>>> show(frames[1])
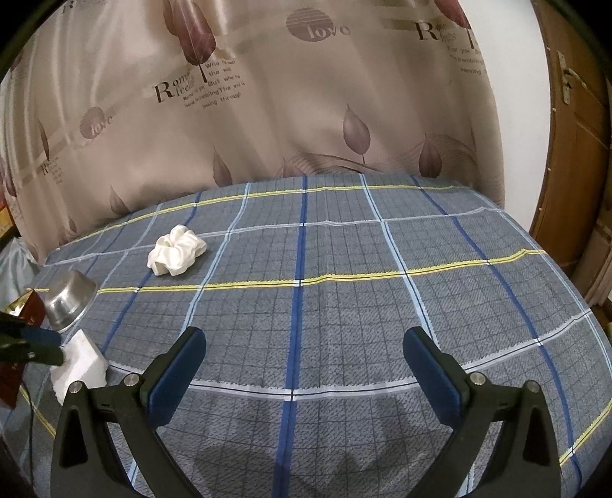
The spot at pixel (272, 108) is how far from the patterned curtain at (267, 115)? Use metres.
around 0.015 metres

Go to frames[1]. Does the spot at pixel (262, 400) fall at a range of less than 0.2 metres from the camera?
yes

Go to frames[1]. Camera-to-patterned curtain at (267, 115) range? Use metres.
around 0.356 metres

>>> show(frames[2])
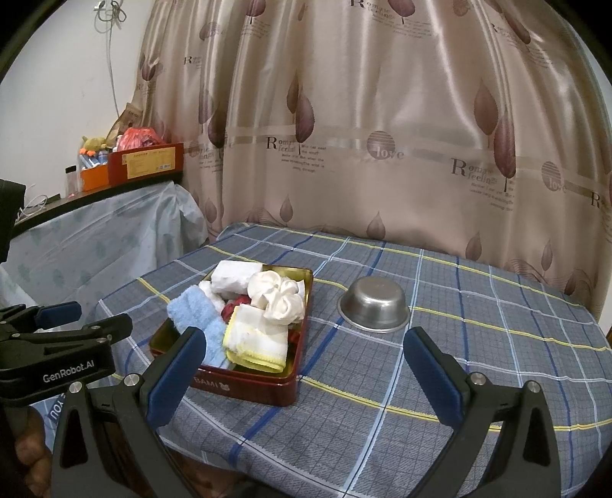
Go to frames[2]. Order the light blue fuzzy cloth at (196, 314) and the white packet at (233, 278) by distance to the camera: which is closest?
the light blue fuzzy cloth

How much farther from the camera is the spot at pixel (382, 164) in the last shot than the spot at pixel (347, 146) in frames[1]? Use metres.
0.143 metres

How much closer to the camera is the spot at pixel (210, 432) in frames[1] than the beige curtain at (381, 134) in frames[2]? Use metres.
0.401 metres

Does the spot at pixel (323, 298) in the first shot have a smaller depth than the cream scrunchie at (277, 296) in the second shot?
yes

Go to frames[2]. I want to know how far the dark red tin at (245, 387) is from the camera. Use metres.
around 0.210 metres

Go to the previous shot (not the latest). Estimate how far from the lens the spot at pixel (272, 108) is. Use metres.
around 0.351 metres

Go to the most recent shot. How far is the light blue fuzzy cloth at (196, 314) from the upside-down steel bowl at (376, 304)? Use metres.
around 0.257 metres

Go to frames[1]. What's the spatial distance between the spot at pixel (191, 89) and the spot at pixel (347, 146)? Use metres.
around 0.312 metres

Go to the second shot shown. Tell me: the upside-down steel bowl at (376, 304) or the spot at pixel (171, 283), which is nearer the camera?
the upside-down steel bowl at (376, 304)

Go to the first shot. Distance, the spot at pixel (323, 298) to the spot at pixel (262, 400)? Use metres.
around 0.102 metres

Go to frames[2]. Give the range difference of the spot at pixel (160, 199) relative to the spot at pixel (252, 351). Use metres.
around 0.586 metres

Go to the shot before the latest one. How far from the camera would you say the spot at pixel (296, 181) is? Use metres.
around 0.416 metres

